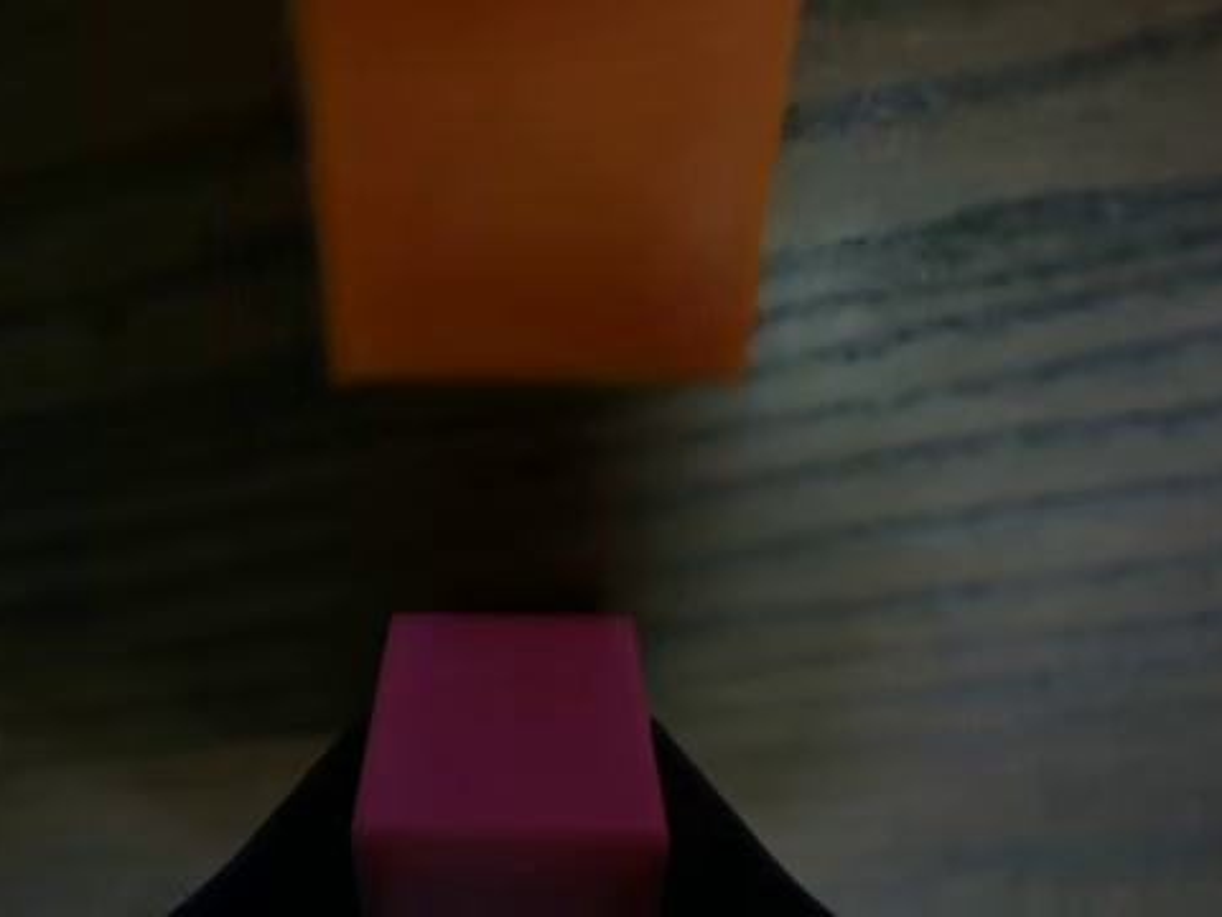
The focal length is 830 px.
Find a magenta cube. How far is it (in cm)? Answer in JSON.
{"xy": [512, 727], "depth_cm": 7.9}
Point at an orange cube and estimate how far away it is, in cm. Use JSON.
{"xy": [540, 187], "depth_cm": 4.7}
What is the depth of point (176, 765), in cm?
10.6
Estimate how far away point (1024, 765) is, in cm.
10.8
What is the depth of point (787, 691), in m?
0.101
